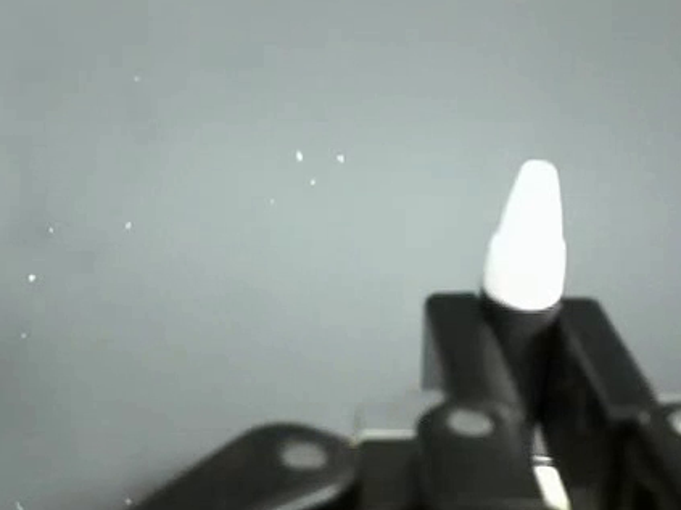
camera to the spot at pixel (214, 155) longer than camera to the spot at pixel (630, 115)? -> No
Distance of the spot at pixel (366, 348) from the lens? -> 351 mm
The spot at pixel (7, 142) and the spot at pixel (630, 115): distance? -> 201 mm
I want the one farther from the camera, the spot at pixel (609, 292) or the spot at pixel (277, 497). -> The spot at pixel (609, 292)
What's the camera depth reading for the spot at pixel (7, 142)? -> 313 mm
